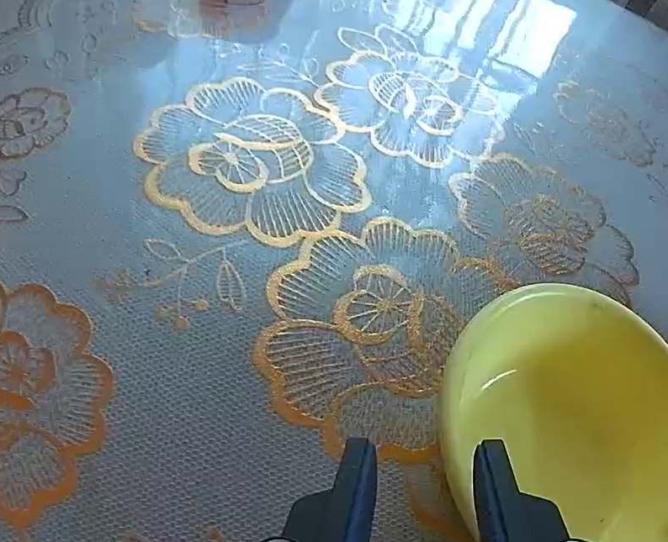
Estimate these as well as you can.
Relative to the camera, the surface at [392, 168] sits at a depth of 256 mm.
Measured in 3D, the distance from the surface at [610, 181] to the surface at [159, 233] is 272 mm.
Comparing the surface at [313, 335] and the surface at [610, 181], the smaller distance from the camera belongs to the surface at [313, 335].
